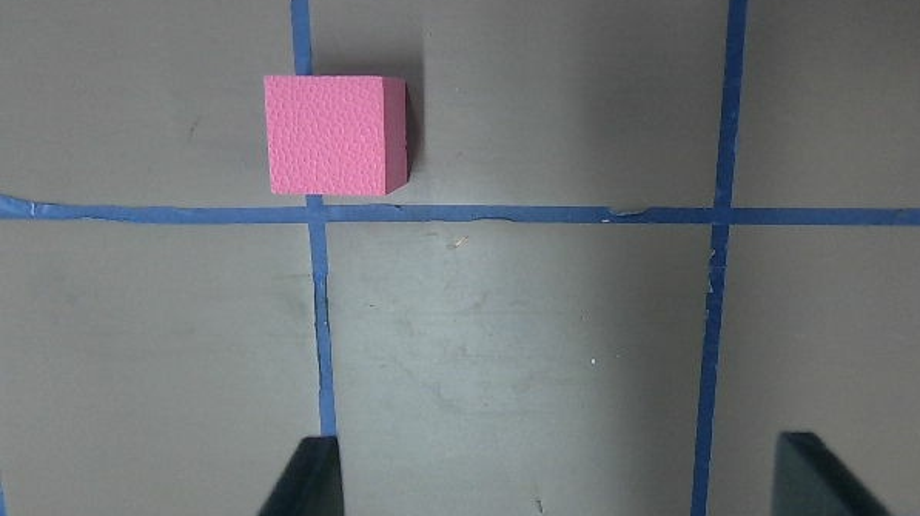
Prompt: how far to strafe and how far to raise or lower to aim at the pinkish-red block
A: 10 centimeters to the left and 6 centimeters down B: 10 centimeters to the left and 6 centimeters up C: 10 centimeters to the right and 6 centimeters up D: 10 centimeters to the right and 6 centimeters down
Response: B

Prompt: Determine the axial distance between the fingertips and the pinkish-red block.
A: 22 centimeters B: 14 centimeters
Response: A

